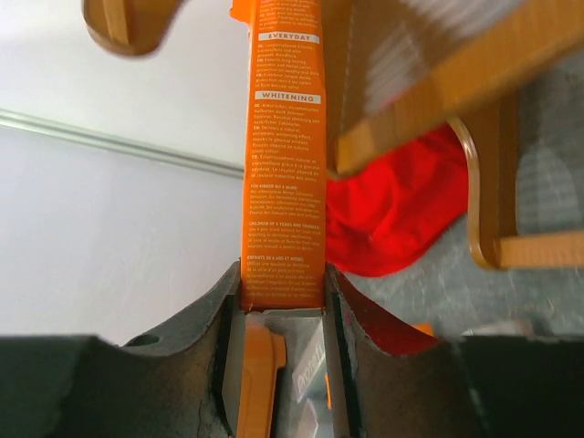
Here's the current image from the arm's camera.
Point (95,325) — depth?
77.7 centimeters.
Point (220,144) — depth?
79.4 centimeters.
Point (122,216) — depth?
82.0 centimeters.
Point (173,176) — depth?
86.9 centimeters.
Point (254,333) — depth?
66.6 centimeters.
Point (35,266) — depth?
74.9 centimeters.
